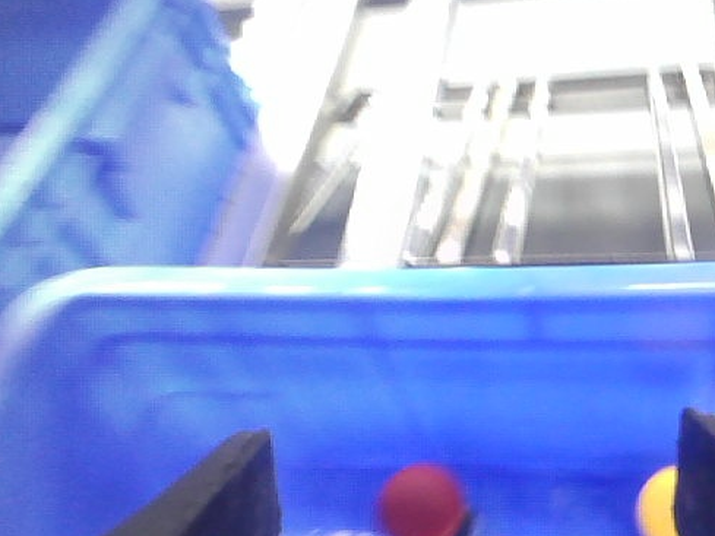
<question>How far are the fingers' ends from the box seen at <437, 341> in cm? Digits only.</question>
<answer>17.8</answer>
